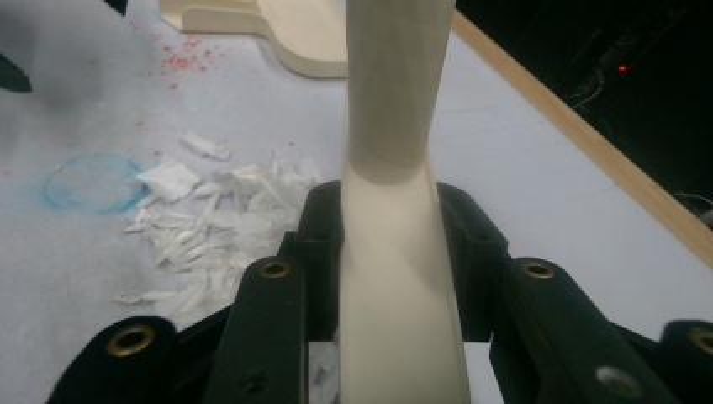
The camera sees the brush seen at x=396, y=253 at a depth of 9 cm.
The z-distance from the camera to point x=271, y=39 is 32 cm.
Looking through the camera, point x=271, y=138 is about 25 cm away.
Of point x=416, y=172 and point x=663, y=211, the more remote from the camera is point x=663, y=211.
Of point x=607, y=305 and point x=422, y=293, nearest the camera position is point x=422, y=293.
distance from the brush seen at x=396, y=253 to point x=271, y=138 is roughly 19 cm
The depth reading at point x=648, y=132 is 147 cm.
